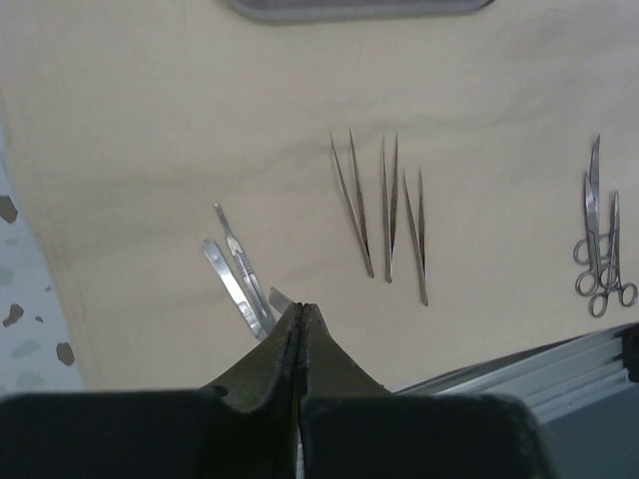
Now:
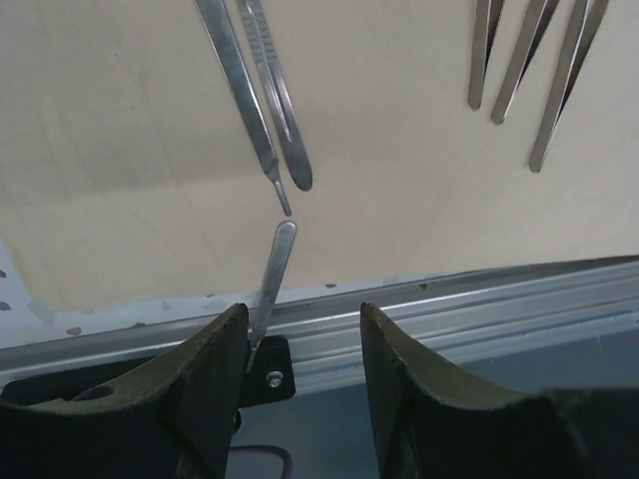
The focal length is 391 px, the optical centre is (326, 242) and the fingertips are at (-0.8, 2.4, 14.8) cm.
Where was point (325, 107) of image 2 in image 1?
[283, 290]
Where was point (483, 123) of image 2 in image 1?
[381, 283]
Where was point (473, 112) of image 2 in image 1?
[372, 279]
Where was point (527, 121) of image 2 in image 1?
[409, 277]
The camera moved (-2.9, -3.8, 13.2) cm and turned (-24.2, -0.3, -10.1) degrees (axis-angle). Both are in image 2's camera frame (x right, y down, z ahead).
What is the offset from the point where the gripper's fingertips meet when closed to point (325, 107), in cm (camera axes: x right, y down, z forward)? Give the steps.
In image 1: (283, 290)
Lens distortion: small
Without the rotation = (283, 290) rotated by (24.2, 0.3, 10.1) degrees = (290, 113)
Disparity in x = 290 − 325 = -35 px
Pixels from centre = 290 − 326 = -36 px
Depth = (focal length × move right − pixels from centre × move ahead) / disparity = (391 × (-2.9) − (-36) × 13.2) / (-35) = (-1133.9 − (-475.2)) / (-35) = -658.7 / (-35) = 18.8 cm
Right of the camera = (x − centre x) × depth / focal length = (325 − 326) × 18.8 / 391 = 0.0 cm
Down from the camera = (y − centre y) × depth / focal length = (107 − 242) × 18.8 / 391 = -6.5 cm
From the fingertips = (right, down, depth) − fingertips = (0.0, -6.5, 18.8) − (-0.8, 2.4, 14.8) = (0.8, -8.9, 4.0) cm
Would closing now pinch that exact spot? no
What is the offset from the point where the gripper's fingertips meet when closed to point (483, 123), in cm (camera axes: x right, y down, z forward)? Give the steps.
In image 1: (381, 283)
Lens distortion: small
Without the rotation = (381, 283) rotated by (24.2, 0.3, 10.1) degrees = (392, 124)
Disparity in x = 392 − 483 = -91 px
Pixels from centre = 392 − 326 = 66 px
Depth = (focal length × move right − pixels from centre × move ahead) / disparity = (391 × (-2.9) − 66 × 13.2) / (-91) = (-1133.9 − 871.2) / (-91) = -2005.1 / (-91) = 22.0 cm
Right of the camera ≈ 9.0 cm
Down from the camera ≈ -6.8 cm
From the fingertips = (right, down, depth) − fingertips = (9.0, -6.8, 22.0) − (-0.8, 2.4, 14.8) = (9.8, -9.2, 7.2) cm
Would closing now pinch that exact spot? no
